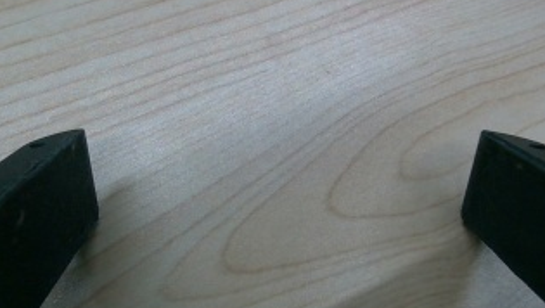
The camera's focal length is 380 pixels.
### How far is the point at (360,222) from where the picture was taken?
96 mm

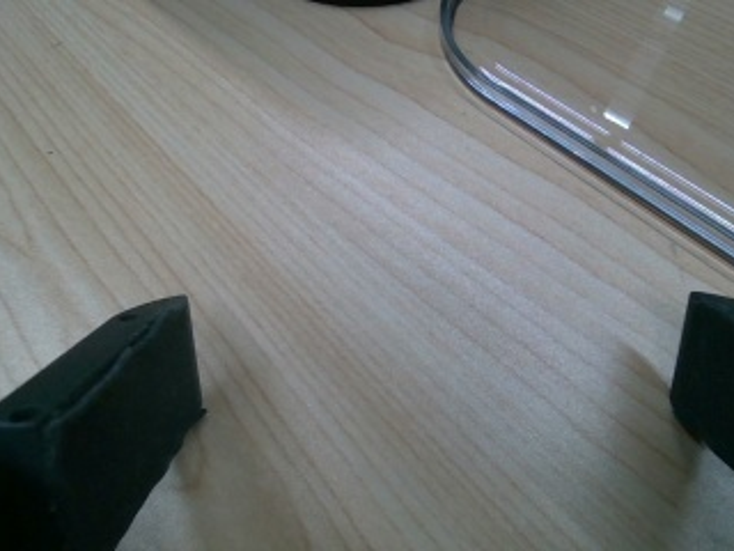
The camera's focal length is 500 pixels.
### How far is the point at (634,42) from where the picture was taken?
140 mm

